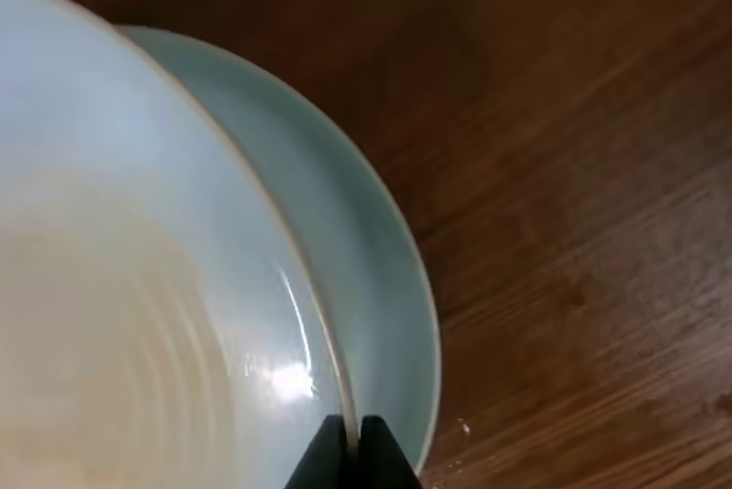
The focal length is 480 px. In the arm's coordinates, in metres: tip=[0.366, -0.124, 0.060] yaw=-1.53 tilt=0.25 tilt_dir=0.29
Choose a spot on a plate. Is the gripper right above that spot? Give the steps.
Plate: pixel (395, 291)
Where the gripper would land: (365, 337)
Error right in the picture ≈ 0.010 m
Error up in the picture ≈ 0.015 m
Picture right, in the arm's axes = (cos(yaw), sin(yaw)) = (cos(-1.53), sin(-1.53)) = (0.041, -0.999)
Picture up, in the arm's axes = (-sin(yaw), cos(yaw)) = (0.999, 0.041)
Move = error right * picture right + error up * picture up = 0.010 * (0.041, -0.999) + 0.015 * (0.999, 0.041) = (0.015, -0.009) m
New position = tip + move = (0.366, -0.124) + (0.015, -0.009) = (0.381, -0.133) m
Length of the move = sqrt(0.015^2 + (-0.009)^2) = 0.017 m
Lined up (within 0.02 m)? 0.017 < 0.02, so yes
